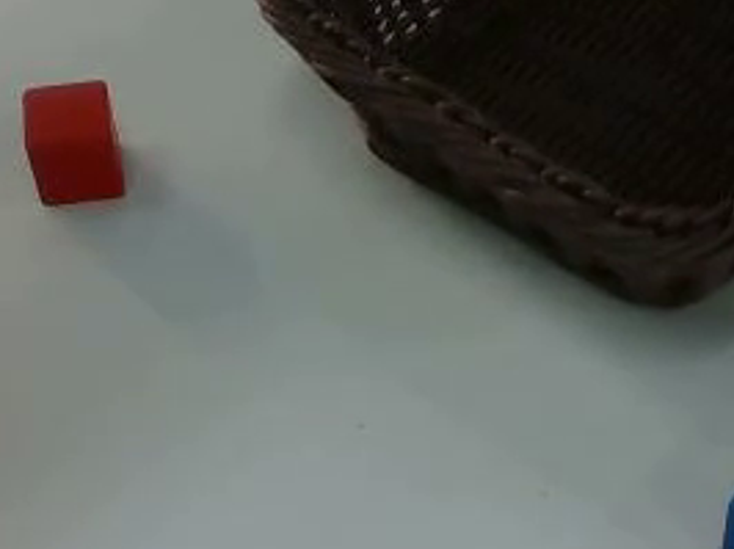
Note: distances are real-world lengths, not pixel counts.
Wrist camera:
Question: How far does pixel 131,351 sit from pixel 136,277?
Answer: 3.3 cm

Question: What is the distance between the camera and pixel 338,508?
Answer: 49.3 cm

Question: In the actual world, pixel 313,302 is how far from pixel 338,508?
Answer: 8.5 cm

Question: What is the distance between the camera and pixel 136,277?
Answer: 56.3 cm

